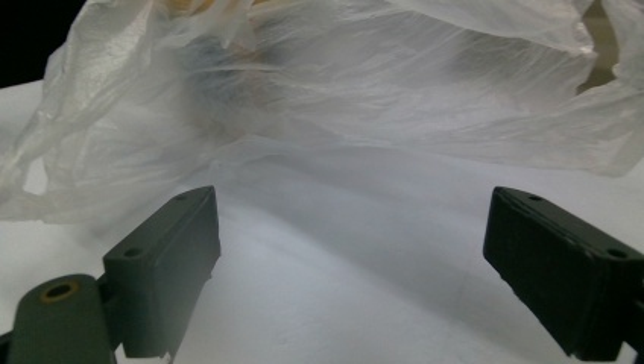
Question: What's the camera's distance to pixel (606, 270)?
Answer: Its depth is about 6.3 centimeters.

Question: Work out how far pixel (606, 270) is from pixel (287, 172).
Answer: It comes to 22.9 centimeters.

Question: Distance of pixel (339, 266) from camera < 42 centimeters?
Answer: Yes

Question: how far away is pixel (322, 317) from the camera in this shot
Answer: Roughly 16.9 centimeters from the viewpoint.

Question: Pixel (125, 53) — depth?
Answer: Close to 20.5 centimeters.

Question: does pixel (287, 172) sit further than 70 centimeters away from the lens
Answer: No

